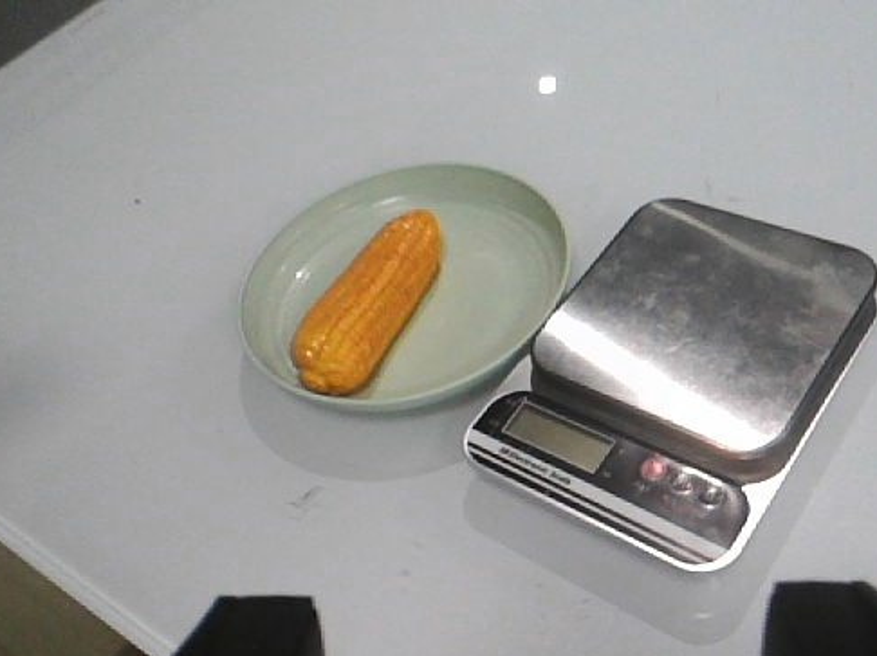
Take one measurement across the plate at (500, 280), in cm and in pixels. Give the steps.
True size ≈ 19.4 cm
Edge pixels: (244, 342), (566, 235)
Apparent size = √((566 − 244)² + (342 − 235)²) = 339 px
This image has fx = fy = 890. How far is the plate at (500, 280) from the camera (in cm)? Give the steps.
Depth = focal length × true size ÷ apparent size = 890 × 19.4 ÷ 339 = 50.9 cm
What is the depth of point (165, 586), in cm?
44.1
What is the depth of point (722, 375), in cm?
41.7
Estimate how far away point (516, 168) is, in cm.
61.2
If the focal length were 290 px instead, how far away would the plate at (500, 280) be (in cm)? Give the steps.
Depth = focal length × true size ÷ apparent size = 290 × 19.4 ÷ 339 = 16.6 cm
